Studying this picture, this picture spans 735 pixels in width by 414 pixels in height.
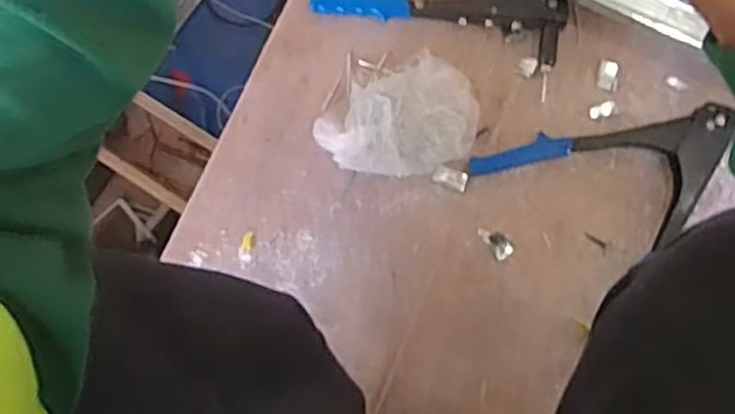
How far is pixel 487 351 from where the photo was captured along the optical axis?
70.0 centimetres

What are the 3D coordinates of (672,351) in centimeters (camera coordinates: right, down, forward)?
(14.1, 6.5, 35.6)

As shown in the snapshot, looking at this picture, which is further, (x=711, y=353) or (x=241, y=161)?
(x=241, y=161)

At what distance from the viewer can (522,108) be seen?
71.4 centimetres

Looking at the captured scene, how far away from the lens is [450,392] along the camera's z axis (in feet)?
2.298

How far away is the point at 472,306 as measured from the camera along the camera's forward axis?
70.6 centimetres

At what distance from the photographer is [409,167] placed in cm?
70.4

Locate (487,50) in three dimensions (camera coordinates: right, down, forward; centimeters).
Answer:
(11.6, -15.0, 71.6)

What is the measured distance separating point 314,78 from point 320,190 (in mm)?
106

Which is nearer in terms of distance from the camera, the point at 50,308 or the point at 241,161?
the point at 50,308

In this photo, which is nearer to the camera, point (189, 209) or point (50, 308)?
point (50, 308)

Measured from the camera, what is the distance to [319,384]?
46.0 cm

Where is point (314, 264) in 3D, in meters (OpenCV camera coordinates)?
(-0.048, 0.051, 0.718)

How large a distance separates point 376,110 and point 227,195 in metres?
0.162

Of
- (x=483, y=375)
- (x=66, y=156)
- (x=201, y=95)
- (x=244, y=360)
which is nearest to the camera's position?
(x=66, y=156)

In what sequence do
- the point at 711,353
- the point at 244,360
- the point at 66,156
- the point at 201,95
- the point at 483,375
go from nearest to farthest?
the point at 66,156 → the point at 711,353 → the point at 244,360 → the point at 483,375 → the point at 201,95

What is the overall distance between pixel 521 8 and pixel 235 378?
0.461 meters

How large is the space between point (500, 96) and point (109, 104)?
19.21 inches

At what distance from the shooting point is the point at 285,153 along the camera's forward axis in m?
0.722

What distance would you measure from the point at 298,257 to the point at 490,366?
0.652ft

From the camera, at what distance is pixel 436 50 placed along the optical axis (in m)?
0.722

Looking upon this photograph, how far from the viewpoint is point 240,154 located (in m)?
0.720

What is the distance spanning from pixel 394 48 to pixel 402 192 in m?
0.139
